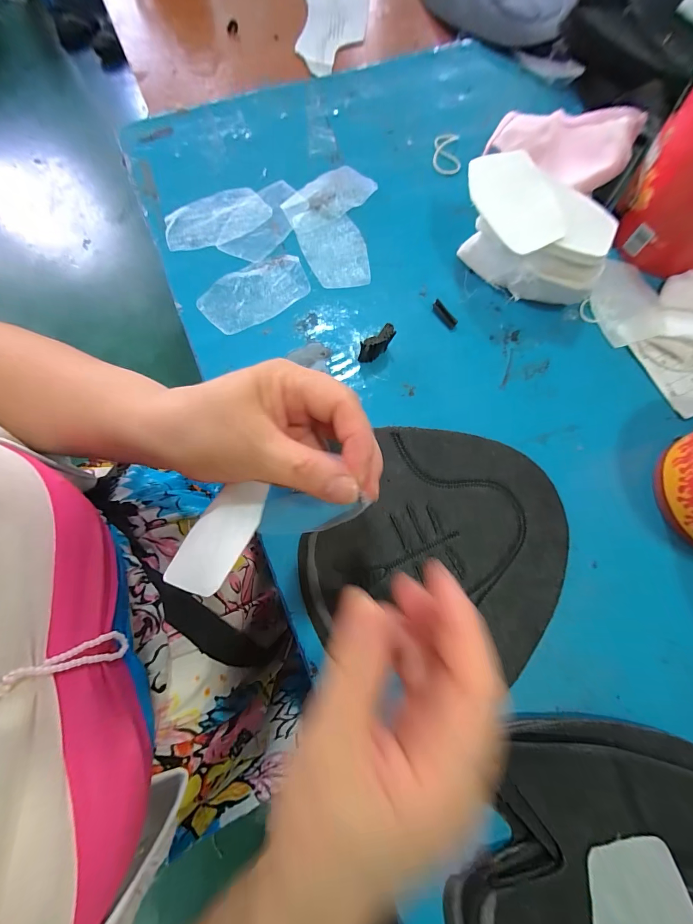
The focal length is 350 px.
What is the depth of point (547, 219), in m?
0.25
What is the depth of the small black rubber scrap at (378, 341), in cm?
27.5
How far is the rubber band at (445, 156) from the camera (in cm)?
34.2
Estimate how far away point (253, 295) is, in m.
0.29
